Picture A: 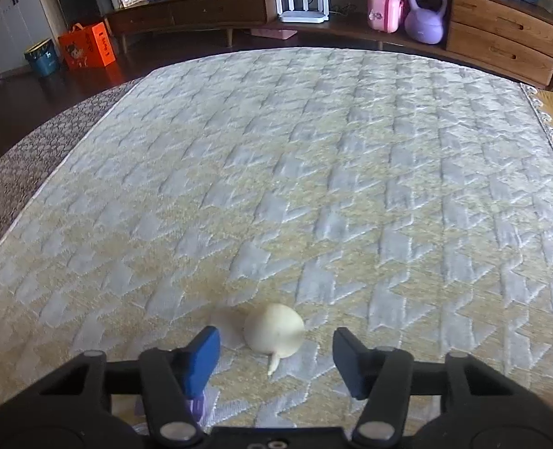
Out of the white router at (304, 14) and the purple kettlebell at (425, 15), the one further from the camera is the white router.
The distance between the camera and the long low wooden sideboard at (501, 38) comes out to 0.985 m.
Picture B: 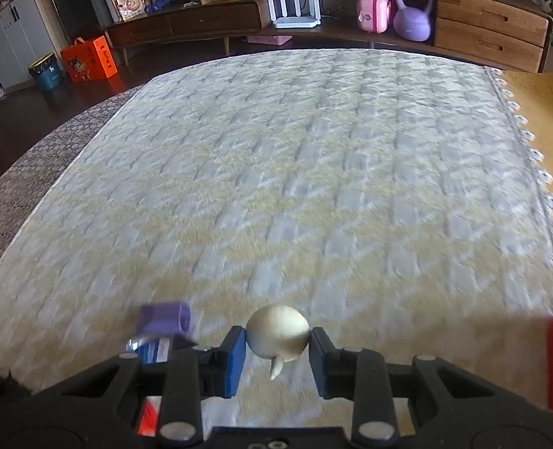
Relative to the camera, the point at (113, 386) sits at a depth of 0.066 m.
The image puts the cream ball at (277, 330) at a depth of 0.126 m.
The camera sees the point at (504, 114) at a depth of 0.316 m.
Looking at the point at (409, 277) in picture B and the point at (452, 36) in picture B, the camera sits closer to the point at (409, 277) in picture B.
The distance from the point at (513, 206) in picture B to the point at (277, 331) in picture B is 0.231 m.
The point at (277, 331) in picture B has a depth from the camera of 0.126 m.
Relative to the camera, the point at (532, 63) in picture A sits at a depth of 0.971 m.
